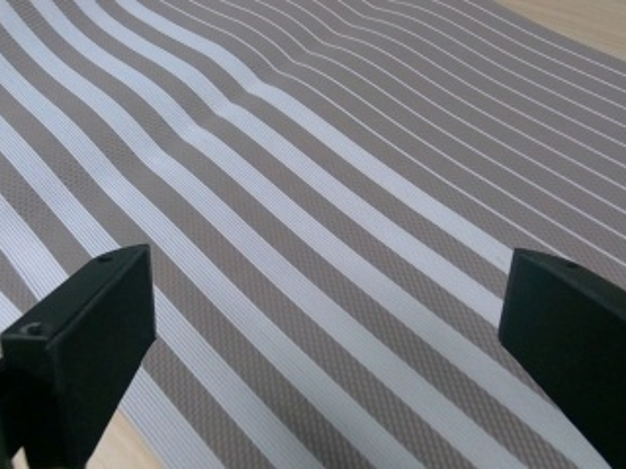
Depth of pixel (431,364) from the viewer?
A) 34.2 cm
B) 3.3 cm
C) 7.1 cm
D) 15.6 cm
D
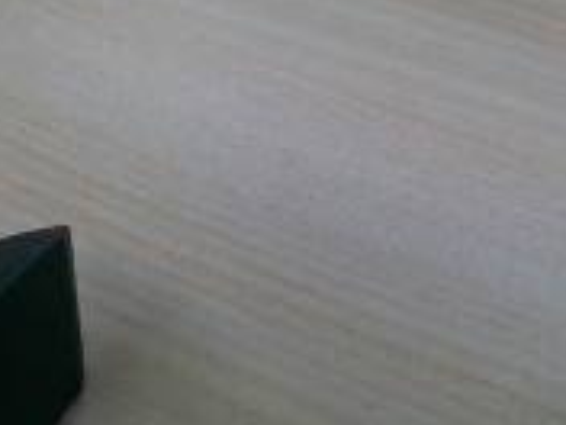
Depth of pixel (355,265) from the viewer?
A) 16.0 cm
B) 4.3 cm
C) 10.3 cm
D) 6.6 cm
C
